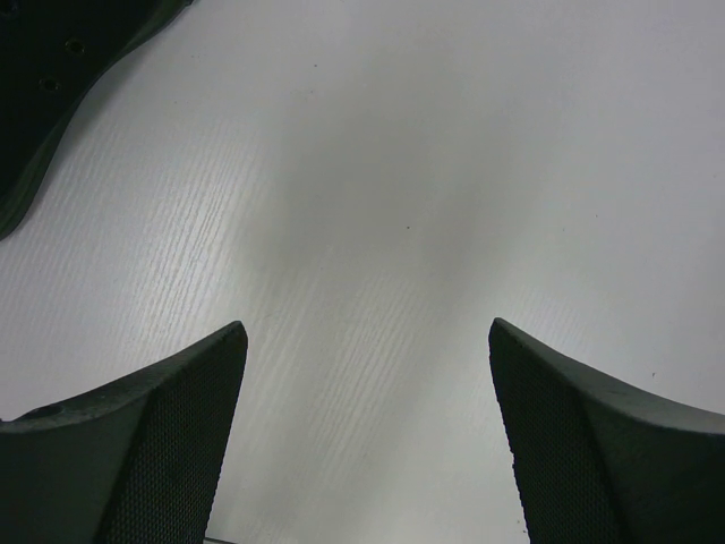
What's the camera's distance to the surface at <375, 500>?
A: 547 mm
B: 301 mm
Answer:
B
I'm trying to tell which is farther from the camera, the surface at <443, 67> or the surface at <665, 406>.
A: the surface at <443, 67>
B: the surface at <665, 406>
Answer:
A
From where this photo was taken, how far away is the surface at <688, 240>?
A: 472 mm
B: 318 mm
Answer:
B
